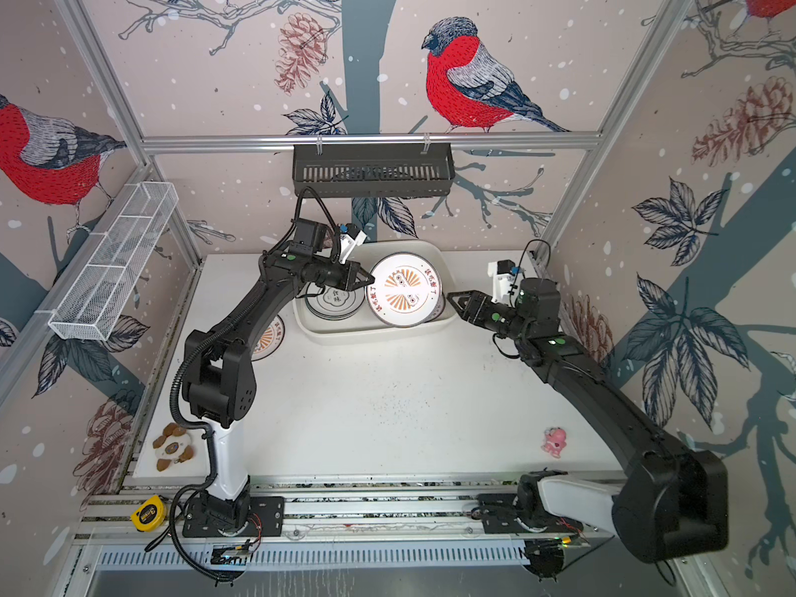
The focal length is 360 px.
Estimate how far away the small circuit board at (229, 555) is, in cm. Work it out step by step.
Actual size ≈ 7.8 cm
Endpoints: (210, 555), (248, 555)
Size in the image = 248 − 210 = 38 px
Distance from the camera = focal length × actual size / size in the image = 360 × 7.8 / 38 = 73.9 cm
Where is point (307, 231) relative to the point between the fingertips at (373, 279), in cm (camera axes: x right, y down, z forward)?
-13.9, -9.3, -14.3
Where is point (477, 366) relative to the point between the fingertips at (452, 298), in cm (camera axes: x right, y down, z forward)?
10.9, 18.8, 15.0
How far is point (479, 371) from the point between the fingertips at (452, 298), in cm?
27.1
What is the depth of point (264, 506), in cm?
75.8
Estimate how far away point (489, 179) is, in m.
1.06
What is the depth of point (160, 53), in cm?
80.8
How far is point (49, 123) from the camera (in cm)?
69.7
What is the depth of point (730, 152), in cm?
61.6
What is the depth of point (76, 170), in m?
0.76
